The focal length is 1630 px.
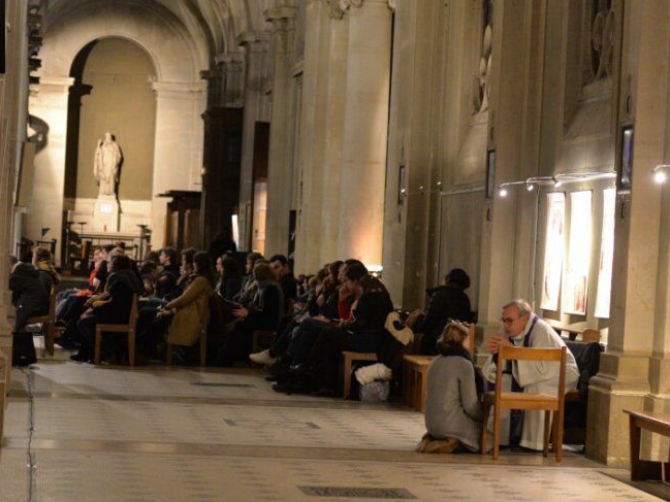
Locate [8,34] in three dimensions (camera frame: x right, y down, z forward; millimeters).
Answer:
(-2278, -1514, 11486)

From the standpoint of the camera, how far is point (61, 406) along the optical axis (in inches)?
599

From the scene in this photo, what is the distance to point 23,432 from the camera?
13.0m

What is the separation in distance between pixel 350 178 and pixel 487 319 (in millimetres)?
11109

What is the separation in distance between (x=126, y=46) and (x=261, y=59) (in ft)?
47.1

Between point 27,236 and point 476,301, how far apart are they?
35.0 metres

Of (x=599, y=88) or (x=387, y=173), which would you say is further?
(x=387, y=173)

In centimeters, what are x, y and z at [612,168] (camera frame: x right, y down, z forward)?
(249, -74, 1457)

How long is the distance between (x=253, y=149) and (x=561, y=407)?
24405 millimetres

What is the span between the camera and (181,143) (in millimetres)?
53341

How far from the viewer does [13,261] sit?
28.3 meters

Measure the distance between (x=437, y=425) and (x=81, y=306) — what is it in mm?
11610

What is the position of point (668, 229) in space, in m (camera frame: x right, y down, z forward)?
(2.61, -0.17, 12.71)

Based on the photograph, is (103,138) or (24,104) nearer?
(24,104)

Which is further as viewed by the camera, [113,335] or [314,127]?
[314,127]

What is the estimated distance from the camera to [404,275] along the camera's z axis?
2128cm

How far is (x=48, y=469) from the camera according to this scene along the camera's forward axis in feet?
36.2

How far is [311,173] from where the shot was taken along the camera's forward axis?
28.6 metres

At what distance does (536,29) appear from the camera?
55.7ft

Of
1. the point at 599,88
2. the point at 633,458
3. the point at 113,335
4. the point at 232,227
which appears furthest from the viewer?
the point at 232,227

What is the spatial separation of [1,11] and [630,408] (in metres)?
6.22

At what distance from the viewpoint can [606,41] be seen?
1551 cm

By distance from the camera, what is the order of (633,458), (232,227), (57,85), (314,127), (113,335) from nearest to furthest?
(633,458) → (113,335) → (314,127) → (232,227) → (57,85)
